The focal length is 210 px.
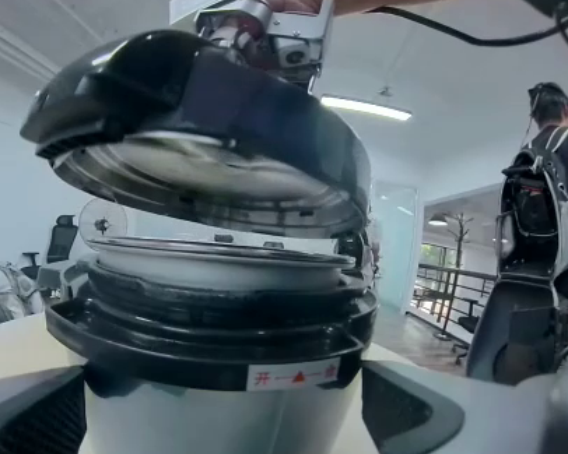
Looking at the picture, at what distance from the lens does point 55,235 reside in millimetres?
1836

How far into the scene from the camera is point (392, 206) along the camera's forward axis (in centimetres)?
405.8

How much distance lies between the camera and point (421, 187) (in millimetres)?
4096

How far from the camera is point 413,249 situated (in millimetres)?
3945

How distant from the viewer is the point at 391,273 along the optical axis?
4.005m

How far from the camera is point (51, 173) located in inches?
72.83

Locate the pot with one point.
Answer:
(213, 418)

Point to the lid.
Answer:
[199,111]

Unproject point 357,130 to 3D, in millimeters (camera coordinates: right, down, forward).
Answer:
(1449, -1879, 4085)

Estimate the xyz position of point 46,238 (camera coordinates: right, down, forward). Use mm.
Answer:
(-3189, -25, 1784)

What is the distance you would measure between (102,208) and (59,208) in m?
0.687

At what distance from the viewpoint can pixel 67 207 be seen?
2.177m

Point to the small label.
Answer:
[290,377]

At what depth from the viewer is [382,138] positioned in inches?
161.03

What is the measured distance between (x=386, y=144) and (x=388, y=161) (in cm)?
33.7
